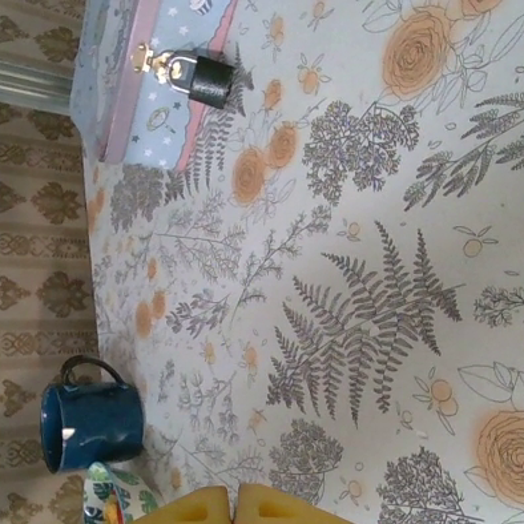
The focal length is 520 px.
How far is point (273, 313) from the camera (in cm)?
35.1
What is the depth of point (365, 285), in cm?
28.2
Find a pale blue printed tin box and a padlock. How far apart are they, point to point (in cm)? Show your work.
Pale blue printed tin box: at (132, 119), depth ≈ 40.9 cm
Padlock: at (202, 79), depth ≈ 38.7 cm
Offset in the image plane ≈ 6.1 cm
Depth offset = 40.9 − 38.7 = 2.2 cm
Straight-line distance = √(offset in the image plane² + depth offset²) = √(6.1² + 2.2²) = 6.5 cm
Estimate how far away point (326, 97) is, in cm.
30.7
